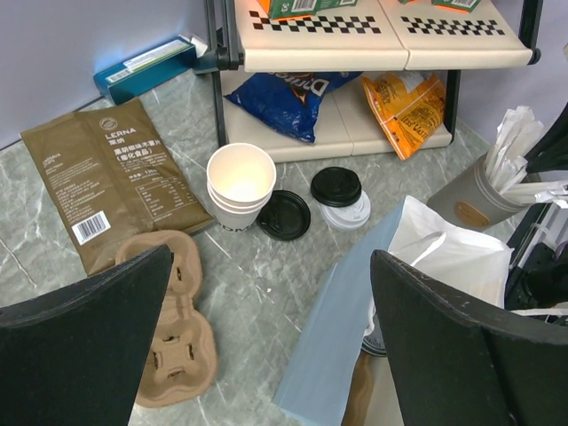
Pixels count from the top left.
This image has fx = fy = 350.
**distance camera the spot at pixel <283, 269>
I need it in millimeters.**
554 millimeters

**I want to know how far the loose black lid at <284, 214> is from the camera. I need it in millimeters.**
584 millimeters

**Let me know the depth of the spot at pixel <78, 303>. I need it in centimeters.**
8.6 centimeters

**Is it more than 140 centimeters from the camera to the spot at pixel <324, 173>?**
no

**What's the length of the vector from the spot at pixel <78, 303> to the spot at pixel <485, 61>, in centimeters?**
61.7 centimeters

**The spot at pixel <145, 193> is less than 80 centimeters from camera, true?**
yes

